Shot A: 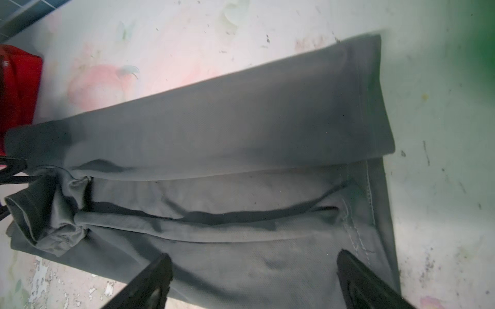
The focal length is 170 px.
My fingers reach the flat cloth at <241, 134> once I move 0.008 m left, 0.026 m up and 0.122 m forward.
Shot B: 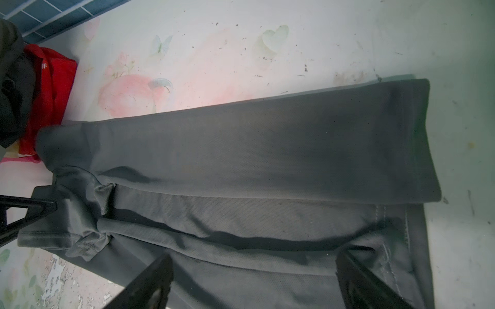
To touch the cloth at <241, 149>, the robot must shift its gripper 0.009 m left, 0.006 m up and 0.128 m forward.
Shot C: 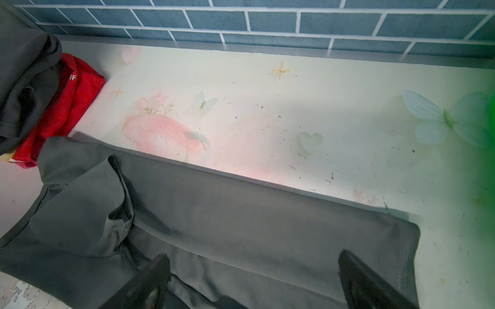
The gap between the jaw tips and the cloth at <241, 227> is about 0.152 m.
